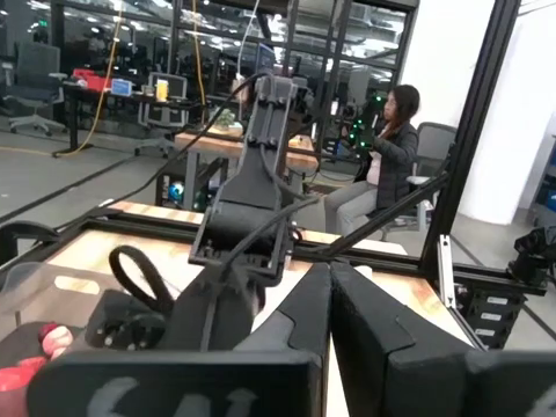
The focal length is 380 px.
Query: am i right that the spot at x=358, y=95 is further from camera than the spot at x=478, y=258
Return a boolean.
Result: True
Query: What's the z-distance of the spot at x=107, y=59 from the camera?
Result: 14.3 feet.
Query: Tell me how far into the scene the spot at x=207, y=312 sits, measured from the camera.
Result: 0.9 feet.
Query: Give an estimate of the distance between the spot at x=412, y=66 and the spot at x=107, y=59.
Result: 11.5 feet.
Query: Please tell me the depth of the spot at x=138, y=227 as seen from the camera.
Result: 2.6 feet.
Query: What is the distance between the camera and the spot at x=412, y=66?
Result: 13.9 feet.
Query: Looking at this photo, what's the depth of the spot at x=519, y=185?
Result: 14.6 feet.
